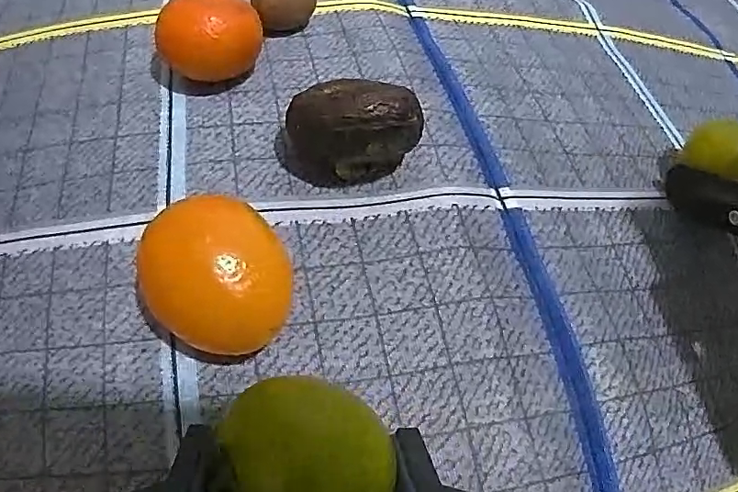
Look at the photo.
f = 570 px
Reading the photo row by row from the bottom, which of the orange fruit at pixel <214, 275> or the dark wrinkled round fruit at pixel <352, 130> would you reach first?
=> The orange fruit.
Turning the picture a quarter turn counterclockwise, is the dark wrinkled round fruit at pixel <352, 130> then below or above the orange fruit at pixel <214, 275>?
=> Above.
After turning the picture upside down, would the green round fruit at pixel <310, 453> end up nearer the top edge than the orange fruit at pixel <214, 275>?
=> Yes.
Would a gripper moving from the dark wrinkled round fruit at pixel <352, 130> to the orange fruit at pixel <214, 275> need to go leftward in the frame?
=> Yes.
